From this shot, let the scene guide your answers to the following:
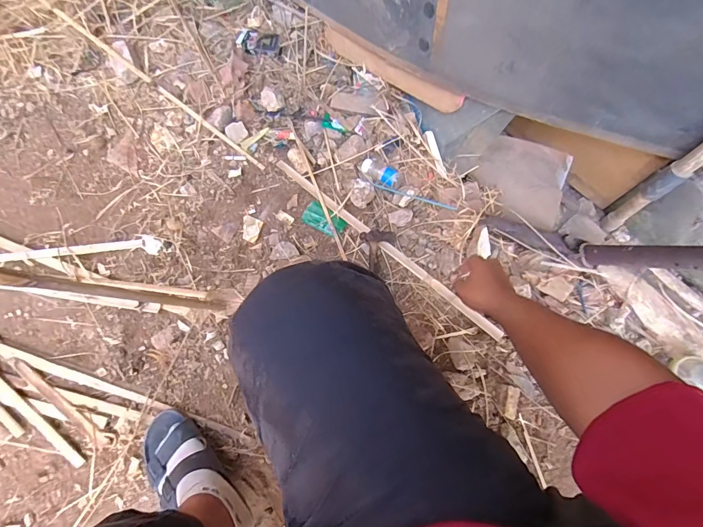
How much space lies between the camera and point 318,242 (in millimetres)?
856

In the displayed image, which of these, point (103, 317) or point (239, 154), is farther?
point (239, 154)

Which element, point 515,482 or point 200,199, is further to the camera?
point 200,199

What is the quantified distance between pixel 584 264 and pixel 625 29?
43.2 cm

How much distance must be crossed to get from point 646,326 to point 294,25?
1.130m

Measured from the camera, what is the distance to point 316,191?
88.6 centimetres

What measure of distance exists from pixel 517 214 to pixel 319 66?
2.052 ft

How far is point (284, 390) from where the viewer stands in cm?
31.0

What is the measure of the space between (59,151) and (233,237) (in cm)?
55.4

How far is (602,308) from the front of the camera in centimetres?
77.1

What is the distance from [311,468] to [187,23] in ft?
3.874

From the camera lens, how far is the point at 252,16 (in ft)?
3.360

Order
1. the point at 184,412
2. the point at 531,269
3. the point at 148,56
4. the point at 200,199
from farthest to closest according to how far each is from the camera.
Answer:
the point at 148,56
the point at 200,199
the point at 531,269
the point at 184,412

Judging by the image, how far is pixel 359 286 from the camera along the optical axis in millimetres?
358

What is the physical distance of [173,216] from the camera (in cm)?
89.0

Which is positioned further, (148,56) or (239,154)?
(148,56)

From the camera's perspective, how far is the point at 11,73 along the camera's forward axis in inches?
40.61

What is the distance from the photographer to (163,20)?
41.92 inches

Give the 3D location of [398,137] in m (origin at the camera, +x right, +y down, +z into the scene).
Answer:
(0.112, -0.302, 0.896)

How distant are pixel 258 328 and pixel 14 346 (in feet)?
2.540

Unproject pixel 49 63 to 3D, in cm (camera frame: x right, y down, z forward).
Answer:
(-84.6, -56.1, 104.7)

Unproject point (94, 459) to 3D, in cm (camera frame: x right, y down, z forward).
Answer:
(-48.5, 37.0, 70.6)

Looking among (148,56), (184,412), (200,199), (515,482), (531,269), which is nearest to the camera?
(515,482)
